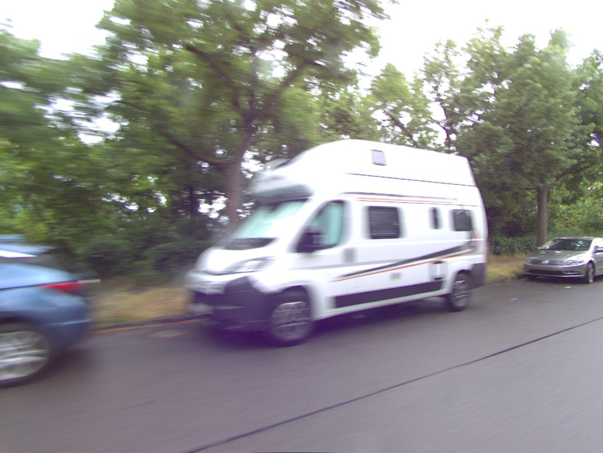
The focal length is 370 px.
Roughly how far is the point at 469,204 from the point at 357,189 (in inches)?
124

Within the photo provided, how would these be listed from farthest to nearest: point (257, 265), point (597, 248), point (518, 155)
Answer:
point (518, 155)
point (597, 248)
point (257, 265)

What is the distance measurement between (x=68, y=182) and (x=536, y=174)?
1798cm

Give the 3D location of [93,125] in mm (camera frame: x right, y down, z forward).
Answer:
(-4383, -2046, 7774)

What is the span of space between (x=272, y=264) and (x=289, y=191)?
1.32 m

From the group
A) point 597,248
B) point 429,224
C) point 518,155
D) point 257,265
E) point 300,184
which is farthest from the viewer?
point 518,155

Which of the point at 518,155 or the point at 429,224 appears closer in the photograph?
the point at 429,224

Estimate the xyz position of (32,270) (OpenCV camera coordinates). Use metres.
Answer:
(-2.79, 0.43, 3.82)

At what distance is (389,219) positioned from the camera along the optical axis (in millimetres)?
6281

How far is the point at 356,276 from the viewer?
5.70 meters

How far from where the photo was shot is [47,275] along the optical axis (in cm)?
391

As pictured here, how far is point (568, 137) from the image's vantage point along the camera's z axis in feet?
46.1

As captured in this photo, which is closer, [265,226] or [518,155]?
[265,226]

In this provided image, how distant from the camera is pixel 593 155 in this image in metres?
17.3

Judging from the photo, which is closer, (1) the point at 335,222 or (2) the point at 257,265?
(2) the point at 257,265

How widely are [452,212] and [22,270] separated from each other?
22.3ft

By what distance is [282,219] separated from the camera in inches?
213

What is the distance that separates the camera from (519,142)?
1294 centimetres

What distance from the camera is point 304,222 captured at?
5.29m

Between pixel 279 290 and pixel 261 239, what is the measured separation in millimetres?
721

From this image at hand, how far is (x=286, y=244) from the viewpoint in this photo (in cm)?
504

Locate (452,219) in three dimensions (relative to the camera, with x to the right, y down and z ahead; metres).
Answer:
(2.98, -0.13, 7.38)

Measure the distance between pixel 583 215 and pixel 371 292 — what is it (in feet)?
113
